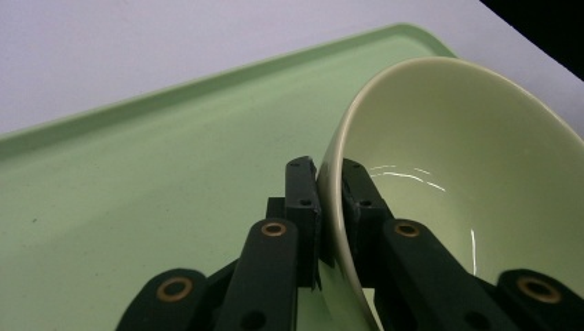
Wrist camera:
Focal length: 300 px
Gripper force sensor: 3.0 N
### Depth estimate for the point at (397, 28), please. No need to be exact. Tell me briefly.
Maybe 27 centimeters.

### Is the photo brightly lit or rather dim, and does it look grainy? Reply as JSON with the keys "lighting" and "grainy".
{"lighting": "rather dim", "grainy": true}

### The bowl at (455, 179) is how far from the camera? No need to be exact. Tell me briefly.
The bowl at (455, 179) sits about 14 centimeters away.

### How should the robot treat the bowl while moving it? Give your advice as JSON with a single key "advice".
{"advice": "Keep a steady but gentle grip on the rim, lift slowly, and avoid knocking it in case it chips or breaks."}

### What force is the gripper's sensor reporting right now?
3.0 N

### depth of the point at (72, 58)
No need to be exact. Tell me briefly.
The depth is 16 centimeters.

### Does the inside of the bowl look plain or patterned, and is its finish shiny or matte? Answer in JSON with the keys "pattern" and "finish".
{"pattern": "plain", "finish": "shiny"}

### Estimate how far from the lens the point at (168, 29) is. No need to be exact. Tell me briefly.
Maybe 19 centimeters.

